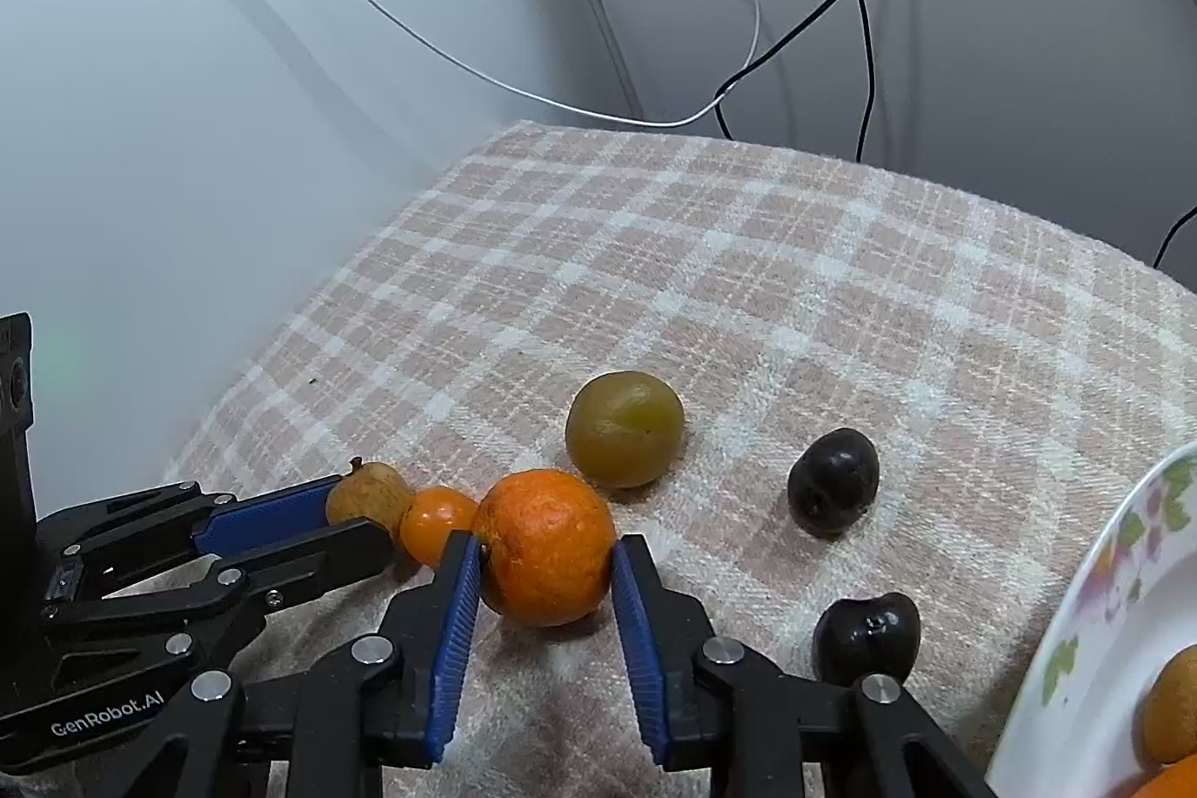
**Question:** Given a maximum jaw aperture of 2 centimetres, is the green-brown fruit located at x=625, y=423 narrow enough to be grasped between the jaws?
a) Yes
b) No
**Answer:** b

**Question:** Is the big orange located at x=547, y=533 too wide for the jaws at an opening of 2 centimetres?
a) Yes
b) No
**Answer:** a

